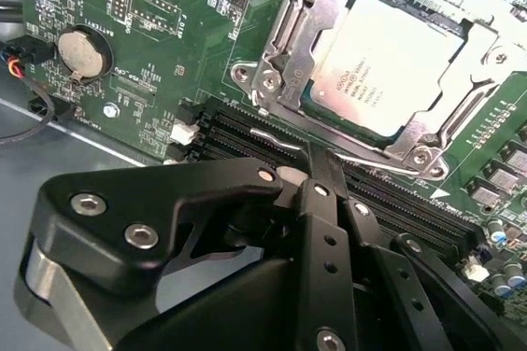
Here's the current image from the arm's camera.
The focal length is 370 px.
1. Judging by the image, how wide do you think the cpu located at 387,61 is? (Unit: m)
0.045m.
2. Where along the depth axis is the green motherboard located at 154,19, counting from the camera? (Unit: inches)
5.9in.
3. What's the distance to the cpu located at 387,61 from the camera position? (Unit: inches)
5.3in.
